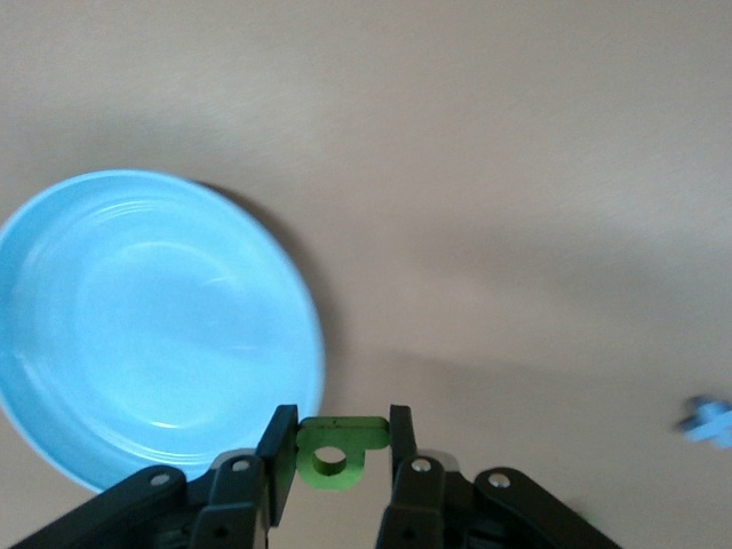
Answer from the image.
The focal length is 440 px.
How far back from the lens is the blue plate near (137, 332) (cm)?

26.6

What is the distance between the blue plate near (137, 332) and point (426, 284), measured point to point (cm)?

17.4

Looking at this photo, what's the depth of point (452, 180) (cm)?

23.5

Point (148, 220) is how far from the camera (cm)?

24.8

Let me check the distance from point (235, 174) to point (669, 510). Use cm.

32.4

